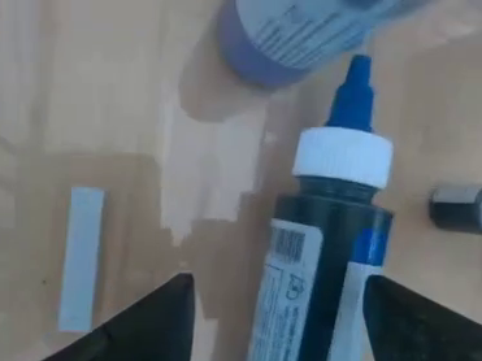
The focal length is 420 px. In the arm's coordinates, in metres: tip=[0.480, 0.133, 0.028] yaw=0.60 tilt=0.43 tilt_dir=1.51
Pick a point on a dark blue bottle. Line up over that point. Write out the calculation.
Dark blue bottle: at (316, 326)
Where the gripper would land: (272, 301)
Gap right in the picture ≈ 0.009 m
Gap up in the picture ≈ -0.006 m
Picture right, in the arm's axes = (cos(yaw), sin(yaw)) = (cos(0.60), sin(0.60)) = (0.825, 0.565)
Picture up, in the arm's axes = (-sin(yaw), cos(yaw)) = (-0.565, 0.825)
Move = gap right × picture right + gap up × picture up = 0.009 × (0.825, 0.565) + (-0.006) × (-0.565, 0.825) = (0.011, 0.000) m
New position = tip + move = (0.480, 0.133) + (0.011, 0.000) = (0.491, 0.133) m
Distance to move = √(0.011² + 0.000²) = 0.011 m
Lined up before the move (within 0.02 m)? 0.011 < 0.02, so yes
